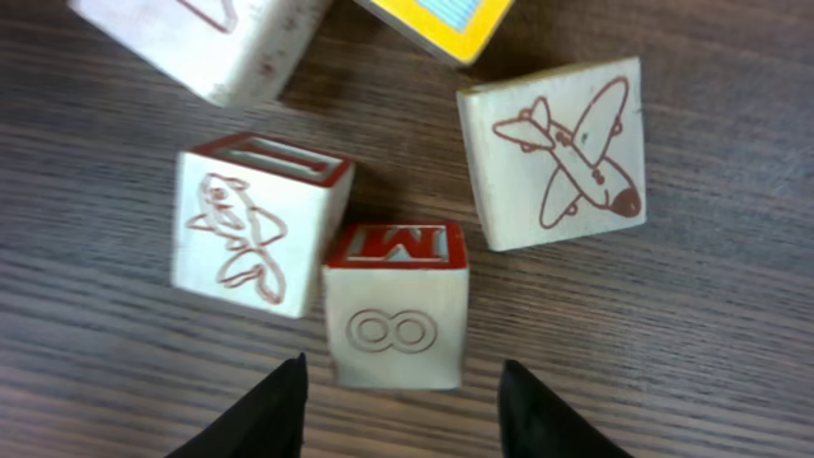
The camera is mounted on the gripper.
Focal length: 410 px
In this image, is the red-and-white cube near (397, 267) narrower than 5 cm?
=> yes
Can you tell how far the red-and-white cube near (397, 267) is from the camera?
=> around 8.3 cm
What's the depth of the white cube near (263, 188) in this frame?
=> around 7.8 cm
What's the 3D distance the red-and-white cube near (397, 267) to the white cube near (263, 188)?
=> around 3.0 cm
